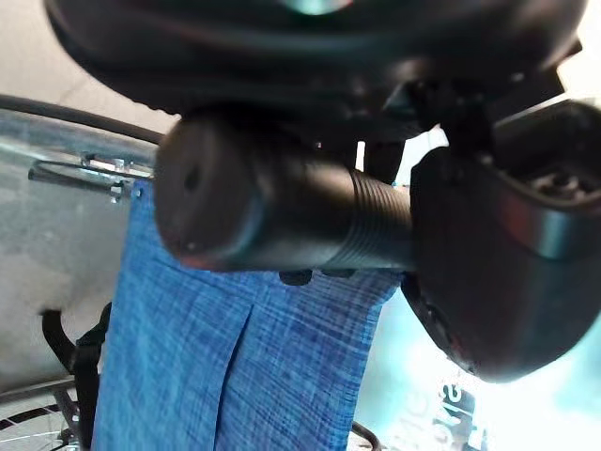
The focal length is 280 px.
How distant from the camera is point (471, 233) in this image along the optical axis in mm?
67

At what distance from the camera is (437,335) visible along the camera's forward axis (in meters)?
0.09

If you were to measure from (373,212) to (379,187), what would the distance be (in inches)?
0.50

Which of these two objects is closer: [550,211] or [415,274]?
[550,211]

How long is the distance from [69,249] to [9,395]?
29.1cm

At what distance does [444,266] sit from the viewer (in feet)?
0.26

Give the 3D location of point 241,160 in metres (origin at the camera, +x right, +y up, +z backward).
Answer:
(-0.013, 0.014, -0.053)

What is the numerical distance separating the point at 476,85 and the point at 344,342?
0.500ft

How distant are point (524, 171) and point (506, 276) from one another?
0.02 m

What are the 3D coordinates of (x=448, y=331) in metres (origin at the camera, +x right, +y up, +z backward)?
(0.041, -0.029, -0.086)

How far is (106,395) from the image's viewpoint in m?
0.38

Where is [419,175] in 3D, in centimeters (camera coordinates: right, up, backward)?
(3.0, 1.7, -8.0)

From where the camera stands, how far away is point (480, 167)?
61 mm

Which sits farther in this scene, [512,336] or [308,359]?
[308,359]

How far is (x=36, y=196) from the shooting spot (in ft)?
1.74

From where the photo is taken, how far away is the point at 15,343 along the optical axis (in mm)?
535

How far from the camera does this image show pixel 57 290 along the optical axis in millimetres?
579

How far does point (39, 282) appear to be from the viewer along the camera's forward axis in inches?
21.81

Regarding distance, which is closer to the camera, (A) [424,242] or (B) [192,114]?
(B) [192,114]

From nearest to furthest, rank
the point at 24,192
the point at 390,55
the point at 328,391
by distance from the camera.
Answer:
1. the point at 390,55
2. the point at 328,391
3. the point at 24,192

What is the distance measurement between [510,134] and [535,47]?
0.051ft

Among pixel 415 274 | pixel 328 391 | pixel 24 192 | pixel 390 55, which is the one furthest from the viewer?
pixel 24 192
